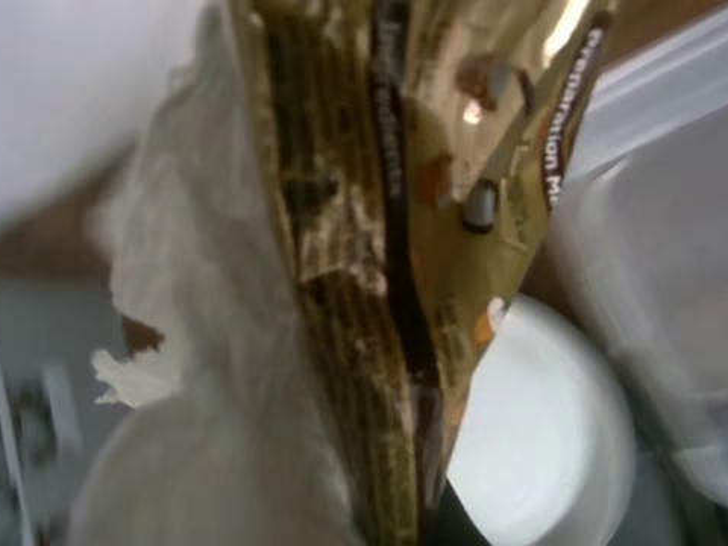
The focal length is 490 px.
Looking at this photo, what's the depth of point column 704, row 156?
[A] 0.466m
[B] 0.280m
[B] 0.280m
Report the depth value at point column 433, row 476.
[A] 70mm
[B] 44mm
[A] 70mm
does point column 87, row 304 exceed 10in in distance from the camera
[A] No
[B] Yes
[B] Yes
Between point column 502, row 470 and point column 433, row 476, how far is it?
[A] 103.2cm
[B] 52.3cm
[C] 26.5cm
[C] 26.5cm
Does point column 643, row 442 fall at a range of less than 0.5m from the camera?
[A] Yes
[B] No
[A] Yes
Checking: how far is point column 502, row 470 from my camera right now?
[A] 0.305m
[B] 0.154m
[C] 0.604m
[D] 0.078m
[A] 0.305m
